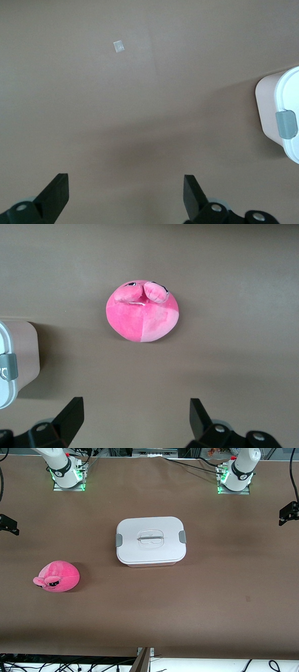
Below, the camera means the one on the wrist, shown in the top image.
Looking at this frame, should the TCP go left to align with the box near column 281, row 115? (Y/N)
N.
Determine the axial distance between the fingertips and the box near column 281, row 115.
273 millimetres.
